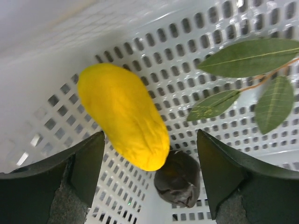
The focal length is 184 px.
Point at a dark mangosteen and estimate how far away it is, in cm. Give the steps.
Position in the image: (178, 180)
Endpoints: (168, 201), (191, 156)
Size in pixels = √((191 − 168)² + (201 − 156)²) = 51 px
Physical size ≈ 5.5 cm
Distance from the camera = focal length × physical size ÷ size in pixels = 184 × 5.5 ÷ 51 = 19.8 cm
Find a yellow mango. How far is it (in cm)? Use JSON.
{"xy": [124, 117], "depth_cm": 13.3}
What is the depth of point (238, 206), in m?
0.077
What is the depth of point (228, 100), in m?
0.165
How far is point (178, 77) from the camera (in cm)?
15.9
